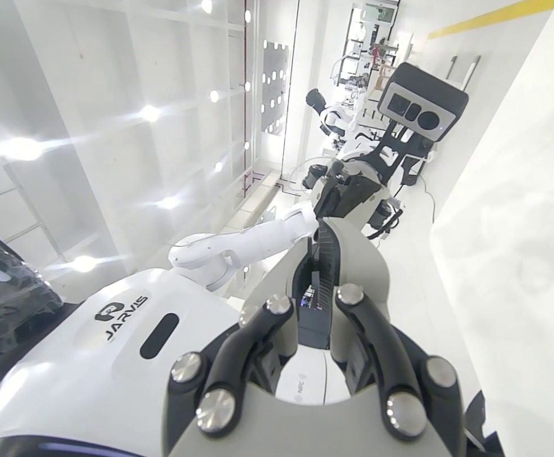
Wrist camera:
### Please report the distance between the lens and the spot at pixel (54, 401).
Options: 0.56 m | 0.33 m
0.33 m

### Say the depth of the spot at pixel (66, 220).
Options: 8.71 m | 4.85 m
4.85 m

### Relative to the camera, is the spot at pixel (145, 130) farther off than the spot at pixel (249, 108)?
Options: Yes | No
No

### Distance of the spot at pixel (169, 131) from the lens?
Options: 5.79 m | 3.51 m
5.79 m

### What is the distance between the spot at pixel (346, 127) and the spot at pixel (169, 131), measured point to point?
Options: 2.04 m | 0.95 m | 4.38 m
4.38 m

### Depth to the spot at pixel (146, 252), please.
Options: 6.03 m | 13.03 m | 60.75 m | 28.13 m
6.03 m

